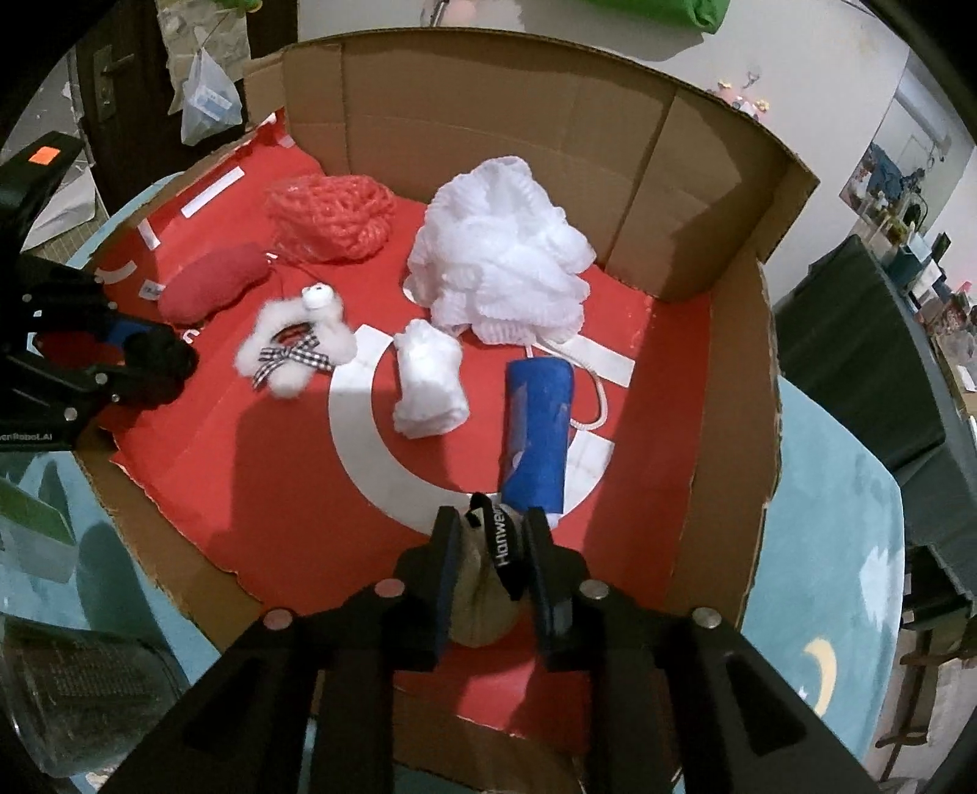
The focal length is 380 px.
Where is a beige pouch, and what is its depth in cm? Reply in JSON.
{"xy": [480, 599], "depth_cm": 10.7}
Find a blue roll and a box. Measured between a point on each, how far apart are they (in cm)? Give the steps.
Blue roll: at (538, 428), depth ≈ 15.0 cm
Box: at (489, 104), depth ≈ 15.8 cm
Gap in the image plane ≈ 18.7 cm
Depth gap = 15.8 - 15.0 = 0.8 cm
Total distance = √(gap in the image plane² + depth gap²) = √(18.7² + 0.8²) = 18.7 cm
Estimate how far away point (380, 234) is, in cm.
19.2
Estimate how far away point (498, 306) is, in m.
0.153
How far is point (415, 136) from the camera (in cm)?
19.2
